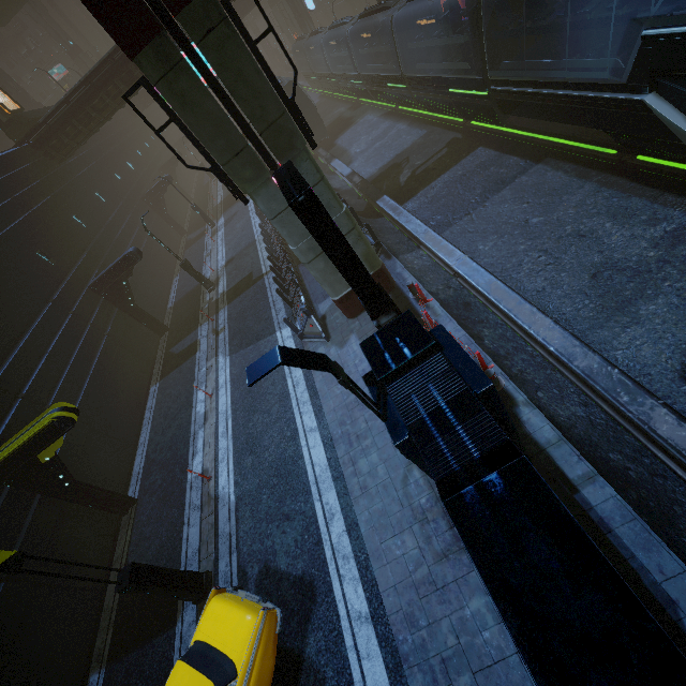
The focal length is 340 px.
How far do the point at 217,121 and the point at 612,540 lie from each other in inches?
466

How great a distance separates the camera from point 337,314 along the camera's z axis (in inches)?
543

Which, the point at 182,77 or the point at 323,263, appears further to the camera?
the point at 323,263

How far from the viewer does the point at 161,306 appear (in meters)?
25.4

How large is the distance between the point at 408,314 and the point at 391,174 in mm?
17949

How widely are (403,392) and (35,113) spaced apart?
3916 centimetres

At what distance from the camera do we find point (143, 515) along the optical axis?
13.0 meters

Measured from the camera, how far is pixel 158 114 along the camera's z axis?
201 ft

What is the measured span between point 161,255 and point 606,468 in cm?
3315

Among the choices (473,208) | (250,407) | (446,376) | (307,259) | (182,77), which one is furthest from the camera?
(473,208)

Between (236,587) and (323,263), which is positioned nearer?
(236,587)

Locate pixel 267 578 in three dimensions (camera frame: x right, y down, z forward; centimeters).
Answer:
(-195, 607, 884)

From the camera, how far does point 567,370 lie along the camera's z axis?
8.73 meters

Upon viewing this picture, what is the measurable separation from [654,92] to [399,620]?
1390 centimetres

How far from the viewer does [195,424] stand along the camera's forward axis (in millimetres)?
14641

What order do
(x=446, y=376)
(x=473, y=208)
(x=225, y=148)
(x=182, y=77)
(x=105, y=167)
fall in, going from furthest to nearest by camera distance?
1. (x=105, y=167)
2. (x=473, y=208)
3. (x=225, y=148)
4. (x=182, y=77)
5. (x=446, y=376)

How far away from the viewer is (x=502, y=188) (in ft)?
47.9

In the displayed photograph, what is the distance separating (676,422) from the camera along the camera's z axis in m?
6.59

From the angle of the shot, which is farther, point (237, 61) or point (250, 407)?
point (250, 407)

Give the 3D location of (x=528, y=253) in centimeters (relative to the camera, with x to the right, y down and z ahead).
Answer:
(640, -308, 1181)

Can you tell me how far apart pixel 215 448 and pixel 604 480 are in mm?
11827

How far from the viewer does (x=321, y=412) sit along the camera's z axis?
36.8ft

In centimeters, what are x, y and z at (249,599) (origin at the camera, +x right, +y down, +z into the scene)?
(-206, 564, 754)
